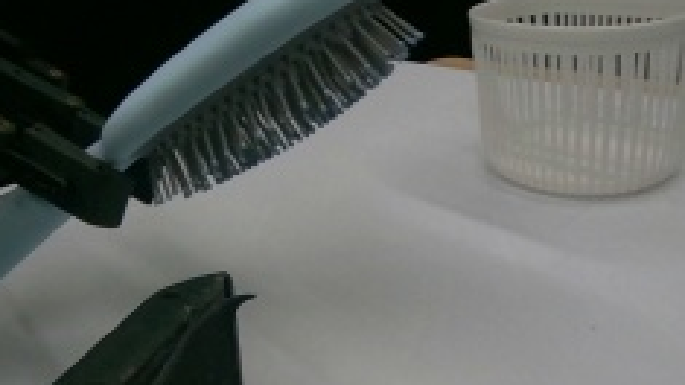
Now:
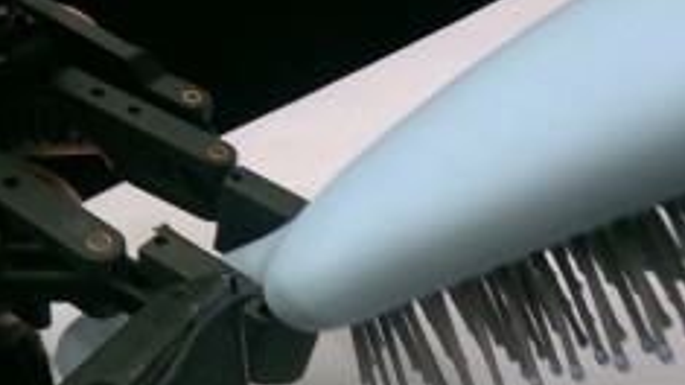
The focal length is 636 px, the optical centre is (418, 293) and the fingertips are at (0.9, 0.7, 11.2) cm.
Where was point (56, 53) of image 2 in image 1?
out of view
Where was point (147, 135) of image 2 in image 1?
[26, 86]
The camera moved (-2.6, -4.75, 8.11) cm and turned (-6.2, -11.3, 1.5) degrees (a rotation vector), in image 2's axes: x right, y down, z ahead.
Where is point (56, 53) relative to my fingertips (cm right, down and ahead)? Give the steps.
Same point in image 1: out of view, so can't triangulate
Estimated depth ≈ 15.5 cm
Right of the camera = (x - centre x) · depth / focal length = (56 - 418) · 15.5 / 636 = -8.8 cm
Down from the camera = (y - centre y) · depth / focal length = (53 - 293) · 15.5 / 636 = -5.8 cm
From the fingertips = (right, down, depth) - fingertips = (-8.8, -5.8, 15.5) - (0.9, 0.7, 11.2) = (-9.7, -6.5, 4.3) cm
Is that point where the fingertips would close? no
